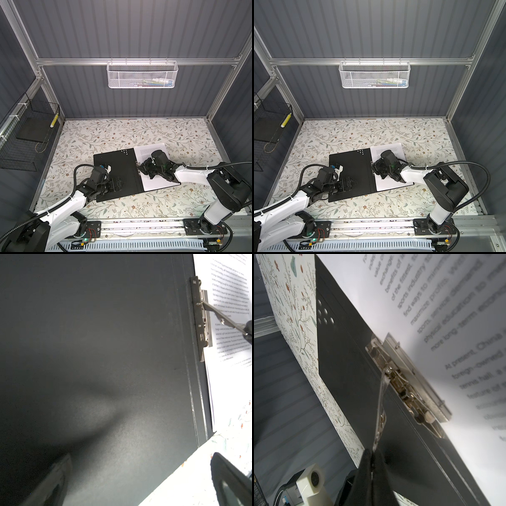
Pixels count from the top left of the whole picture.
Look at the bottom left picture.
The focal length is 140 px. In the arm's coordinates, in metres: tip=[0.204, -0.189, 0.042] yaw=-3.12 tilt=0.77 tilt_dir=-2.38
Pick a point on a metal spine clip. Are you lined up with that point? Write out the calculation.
Metal spine clip: pixel (203, 325)
Going straight down, the gripper lands at: (118, 445)
Offset right in the picture ≈ 0.116 m
Offset up in the picture ≈ 0.117 m
Picture right, in the arm's axes = (cos(yaw), sin(yaw)) = (cos(-3.12), sin(-3.12)) = (-1.000, -0.022)
Picture up, in the arm's axes = (-sin(yaw), cos(yaw)) = (0.022, -1.000)
Move = offset right * picture right + offset up * picture up = 0.116 * (-1.000, -0.022) + 0.117 * (0.022, -1.000) = (-0.113, -0.120) m
Target = tip + move = (0.204, -0.189) + (-0.113, -0.120) = (0.091, -0.309) m
Distance to move = sqrt((-0.113)^2 + (-0.120)^2) = 0.165 m
Lined up (within 0.02 m)? 0.165 >= 0.02, so no
